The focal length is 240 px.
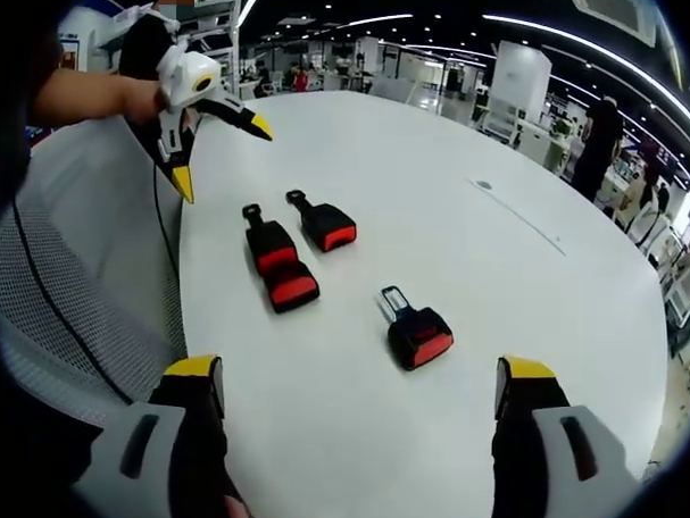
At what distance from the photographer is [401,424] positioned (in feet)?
0.53

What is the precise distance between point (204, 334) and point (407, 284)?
234mm

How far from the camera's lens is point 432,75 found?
3.42 metres

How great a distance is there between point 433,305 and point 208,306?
253 millimetres

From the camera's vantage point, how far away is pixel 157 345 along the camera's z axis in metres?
0.18

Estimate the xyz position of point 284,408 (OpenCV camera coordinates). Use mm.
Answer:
(-51, 125, 169)

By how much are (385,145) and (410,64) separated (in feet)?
15.23

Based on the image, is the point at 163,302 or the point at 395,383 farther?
the point at 163,302

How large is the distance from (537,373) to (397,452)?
0.13 meters

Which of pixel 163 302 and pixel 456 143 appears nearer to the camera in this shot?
pixel 163 302

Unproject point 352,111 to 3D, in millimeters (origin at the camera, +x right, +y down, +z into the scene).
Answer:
(32, -639, 909)

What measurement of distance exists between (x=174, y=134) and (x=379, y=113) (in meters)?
0.93

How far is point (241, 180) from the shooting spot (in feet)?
1.47

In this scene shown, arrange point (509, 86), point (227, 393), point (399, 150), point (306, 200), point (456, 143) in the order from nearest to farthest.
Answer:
point (227, 393) → point (306, 200) → point (399, 150) → point (456, 143) → point (509, 86)

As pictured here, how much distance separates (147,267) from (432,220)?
0.43 meters

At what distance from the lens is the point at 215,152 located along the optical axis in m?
0.58

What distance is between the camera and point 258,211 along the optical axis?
34.0cm

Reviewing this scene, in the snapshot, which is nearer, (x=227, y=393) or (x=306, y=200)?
(x=227, y=393)

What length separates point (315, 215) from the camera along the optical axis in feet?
1.03

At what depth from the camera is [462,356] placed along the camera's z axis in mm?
209

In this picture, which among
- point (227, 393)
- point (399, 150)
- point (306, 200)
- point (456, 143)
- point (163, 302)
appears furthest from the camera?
point (456, 143)

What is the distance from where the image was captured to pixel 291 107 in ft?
3.26

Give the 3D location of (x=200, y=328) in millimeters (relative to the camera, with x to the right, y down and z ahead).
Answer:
(-153, 73, 215)
